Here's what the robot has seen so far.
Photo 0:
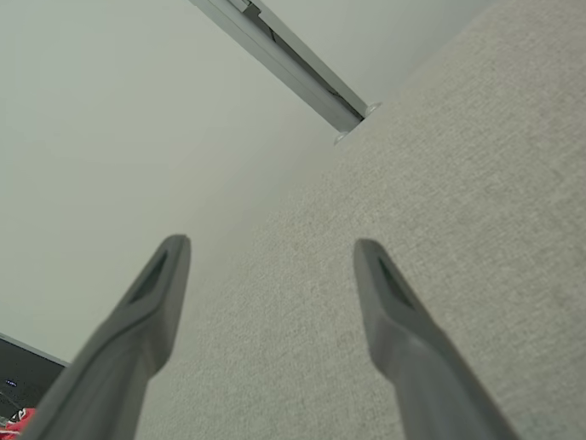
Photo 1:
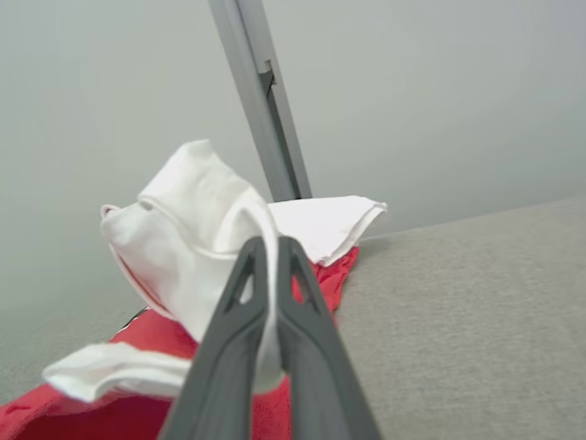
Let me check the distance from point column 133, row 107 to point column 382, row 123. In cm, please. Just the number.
36.4

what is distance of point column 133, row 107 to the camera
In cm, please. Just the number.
61.1

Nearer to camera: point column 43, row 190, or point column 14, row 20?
point column 14, row 20

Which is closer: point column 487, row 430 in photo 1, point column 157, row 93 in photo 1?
point column 487, row 430 in photo 1

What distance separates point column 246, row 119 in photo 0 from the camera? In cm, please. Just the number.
68.8

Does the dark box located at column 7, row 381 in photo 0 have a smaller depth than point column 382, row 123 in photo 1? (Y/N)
N.

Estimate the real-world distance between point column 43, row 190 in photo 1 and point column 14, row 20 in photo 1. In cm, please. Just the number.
26.5

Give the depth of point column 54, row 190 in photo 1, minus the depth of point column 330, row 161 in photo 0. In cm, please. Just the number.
29.5

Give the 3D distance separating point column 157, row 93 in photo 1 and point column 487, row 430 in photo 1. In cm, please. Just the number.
56.9

